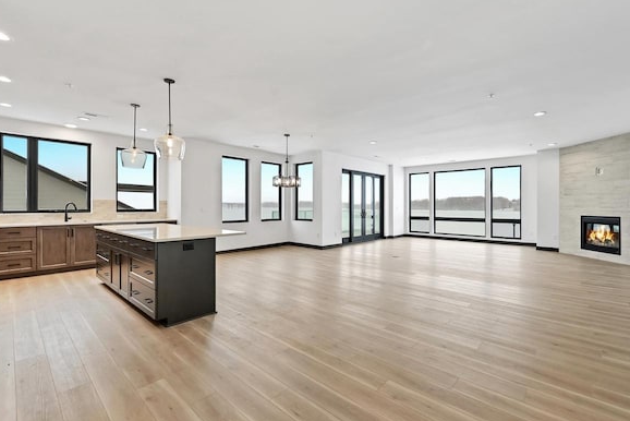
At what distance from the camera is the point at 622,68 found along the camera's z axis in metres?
3.36

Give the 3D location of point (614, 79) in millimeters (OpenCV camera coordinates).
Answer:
(3572, -1569, 3665)

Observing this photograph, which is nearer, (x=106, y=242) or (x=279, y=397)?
(x=279, y=397)

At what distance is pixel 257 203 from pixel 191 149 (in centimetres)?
235

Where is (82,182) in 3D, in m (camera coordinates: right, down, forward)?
(-4.78, -0.57, 6.39)

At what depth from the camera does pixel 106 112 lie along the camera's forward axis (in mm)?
5119

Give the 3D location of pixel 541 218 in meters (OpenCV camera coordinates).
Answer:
(6.34, 0.23, 8.69)

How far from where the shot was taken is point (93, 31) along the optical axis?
2.70 metres

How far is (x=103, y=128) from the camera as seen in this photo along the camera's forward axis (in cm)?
614

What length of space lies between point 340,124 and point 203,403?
4.98 m

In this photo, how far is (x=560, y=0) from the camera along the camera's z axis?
88.3 inches

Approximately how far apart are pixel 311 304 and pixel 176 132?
4793mm

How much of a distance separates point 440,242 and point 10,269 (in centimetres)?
1061

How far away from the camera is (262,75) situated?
3649 mm

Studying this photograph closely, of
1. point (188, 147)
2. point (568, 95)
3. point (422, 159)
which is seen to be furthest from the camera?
point (422, 159)

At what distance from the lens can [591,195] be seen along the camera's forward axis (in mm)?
7333

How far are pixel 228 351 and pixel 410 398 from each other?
1536 millimetres

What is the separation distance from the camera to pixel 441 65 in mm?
3324

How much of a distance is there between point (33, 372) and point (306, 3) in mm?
3498

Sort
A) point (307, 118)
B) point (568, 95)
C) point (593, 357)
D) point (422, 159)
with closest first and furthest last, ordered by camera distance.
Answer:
point (593, 357) < point (568, 95) < point (307, 118) < point (422, 159)

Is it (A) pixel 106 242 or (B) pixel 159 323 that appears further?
(A) pixel 106 242

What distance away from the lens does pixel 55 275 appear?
17.9ft

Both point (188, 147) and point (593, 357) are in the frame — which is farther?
point (188, 147)
